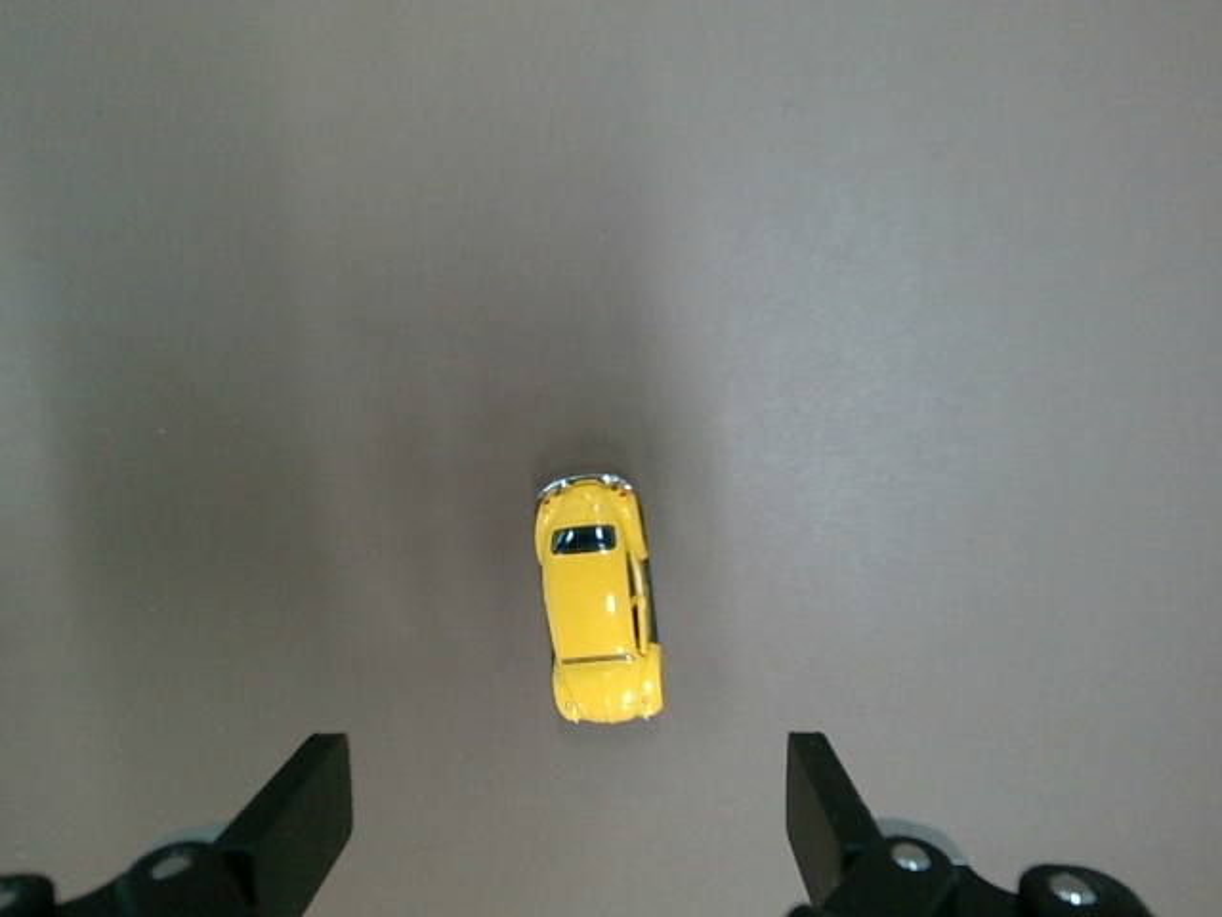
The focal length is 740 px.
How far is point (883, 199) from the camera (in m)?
0.296
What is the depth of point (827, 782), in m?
0.127
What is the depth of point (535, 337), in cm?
31.6
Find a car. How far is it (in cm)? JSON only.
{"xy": [592, 549], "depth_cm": 29.2}
